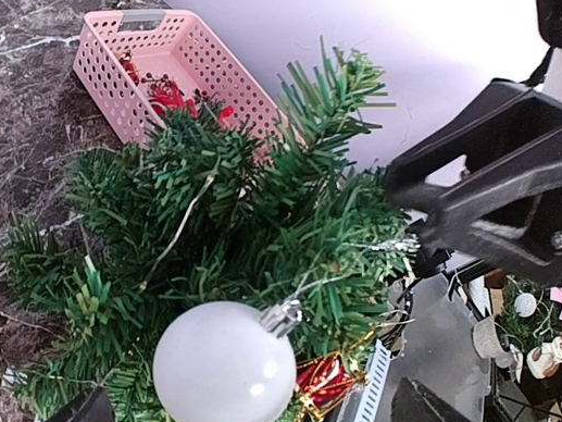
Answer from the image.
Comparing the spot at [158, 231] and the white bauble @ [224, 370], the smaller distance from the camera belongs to the white bauble @ [224, 370].
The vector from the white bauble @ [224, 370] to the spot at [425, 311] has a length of 0.674 m.
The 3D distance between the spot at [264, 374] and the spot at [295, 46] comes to 0.691 m.
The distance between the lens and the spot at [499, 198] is 0.101 m.
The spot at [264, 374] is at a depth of 0.107 m.
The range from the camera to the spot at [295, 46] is 0.687 m.
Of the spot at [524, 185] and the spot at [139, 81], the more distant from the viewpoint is the spot at [139, 81].
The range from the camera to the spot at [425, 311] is 0.686 m.
